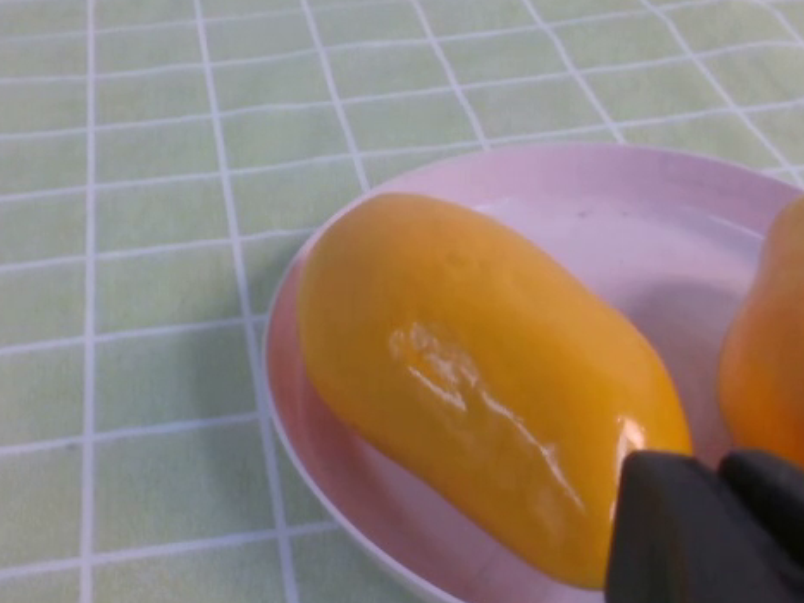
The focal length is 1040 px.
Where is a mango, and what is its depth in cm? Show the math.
Location: (457, 347)
Opposite edges: (413, 473), (565, 270)
Size in pixels = √((565 - 413)² + (473 - 270)²) = 254 px
Physical size ≈ 6.2 cm
Depth = focal length · physical size / size in pixels = 1040 · 6.2 / 254 = 25.4 cm
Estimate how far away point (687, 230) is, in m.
0.334
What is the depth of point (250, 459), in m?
0.278
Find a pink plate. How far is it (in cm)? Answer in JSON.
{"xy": [656, 226], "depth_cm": 33.7}
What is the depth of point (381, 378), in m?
0.240
